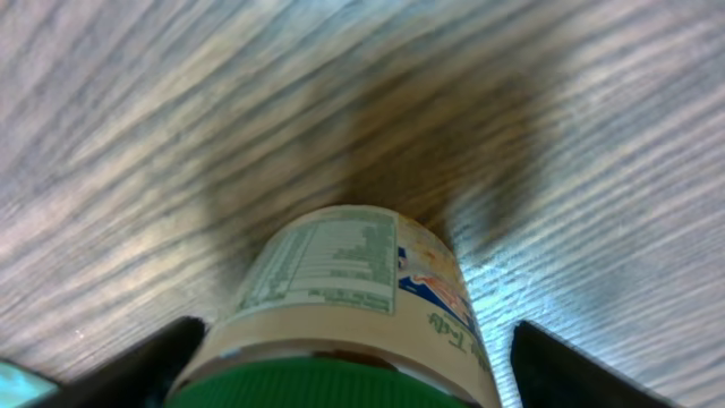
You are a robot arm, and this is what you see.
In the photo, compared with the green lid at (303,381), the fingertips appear higher.
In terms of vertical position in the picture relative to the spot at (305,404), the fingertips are further up.
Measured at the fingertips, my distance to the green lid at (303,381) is 0.042 m.
